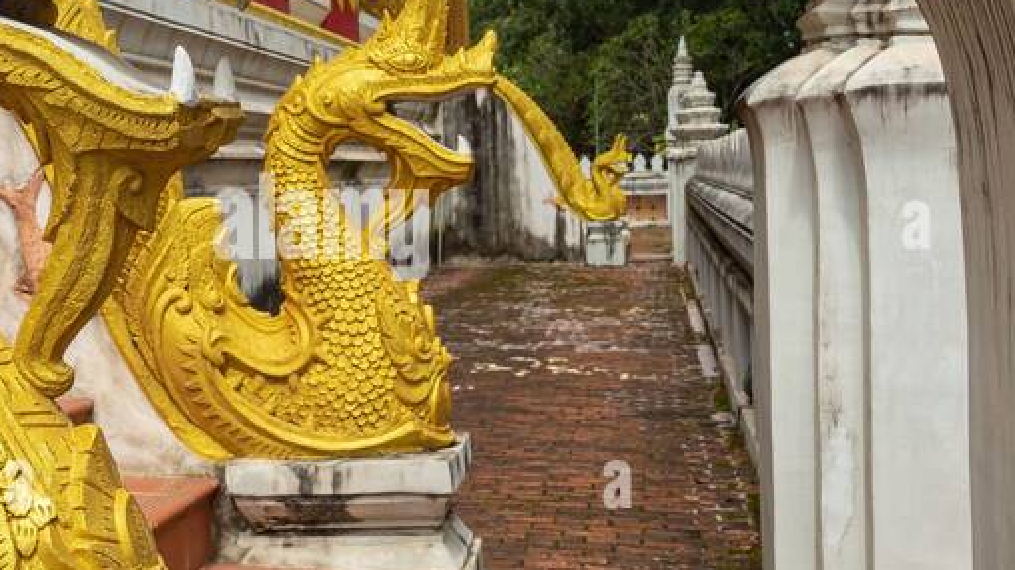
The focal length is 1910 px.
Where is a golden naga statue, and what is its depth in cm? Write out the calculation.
Position in the image: (330, 258)
Endpoints: (194, 451), (485, 34)
Apparent size = sqrt((485 - 194)^2 + (451 - 34)^2) = 508 px
Real size ≈ 102.5 cm
Distance = focal length * real size / apparent size = 1910 * 102.5 / 508 = 385.4 cm
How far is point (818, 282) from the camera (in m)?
3.464
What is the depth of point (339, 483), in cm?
378.8
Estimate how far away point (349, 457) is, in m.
3.819
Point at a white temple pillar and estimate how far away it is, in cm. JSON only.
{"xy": [876, 216], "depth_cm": 327.4}
